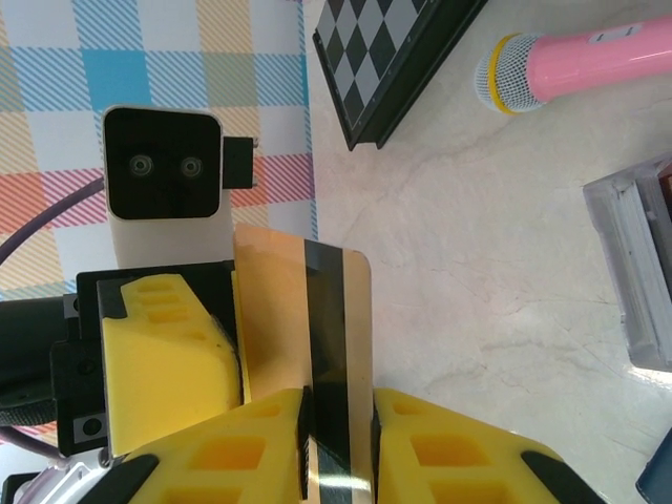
How much distance separates the camera from the pink microphone at (588, 68), in cm? Digits only.
23
Let me know the depth of the card at (284, 305). In cm, please. Digits only.
10
How far into the scene is the spot at (111, 122), counting from the camera, in cm? Digits only.
15
